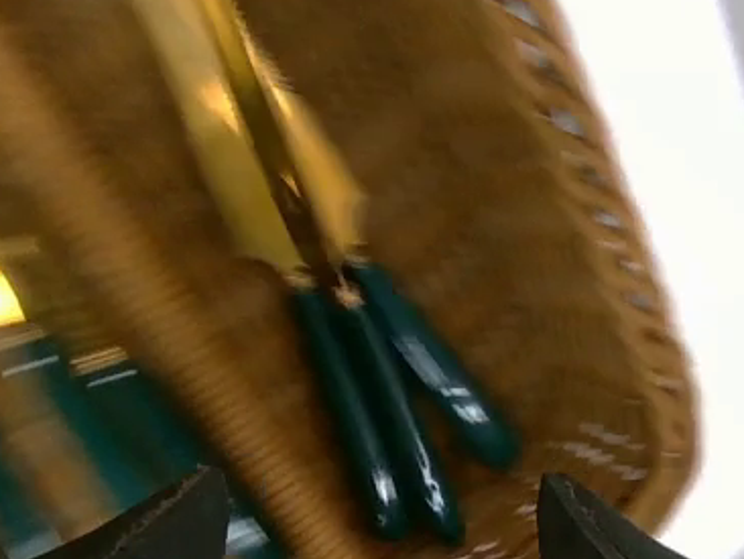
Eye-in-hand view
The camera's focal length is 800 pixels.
Looking down the gripper's axis, the fingertips are behind the wicker tray at [407, 17] by 0.12 m.
